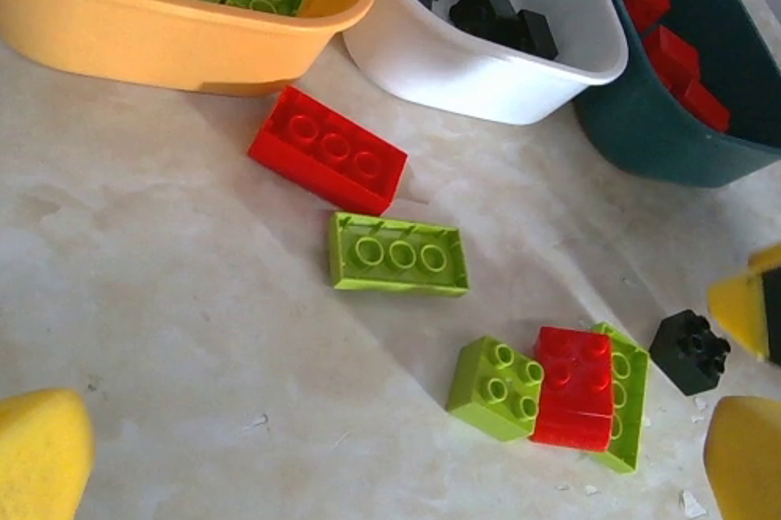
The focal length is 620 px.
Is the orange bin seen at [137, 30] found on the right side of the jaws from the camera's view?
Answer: No
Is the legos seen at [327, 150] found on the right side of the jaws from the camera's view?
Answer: No
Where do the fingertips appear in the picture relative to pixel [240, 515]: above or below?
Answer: Above
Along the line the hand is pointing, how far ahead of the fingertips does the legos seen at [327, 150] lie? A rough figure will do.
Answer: About 18 centimeters
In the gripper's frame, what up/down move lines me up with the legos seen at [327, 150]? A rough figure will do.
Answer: Down: 3 centimeters
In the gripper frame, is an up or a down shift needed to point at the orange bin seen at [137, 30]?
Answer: Up
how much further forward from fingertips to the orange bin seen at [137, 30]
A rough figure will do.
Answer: About 16 centimeters
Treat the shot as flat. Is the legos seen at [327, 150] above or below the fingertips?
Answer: Above
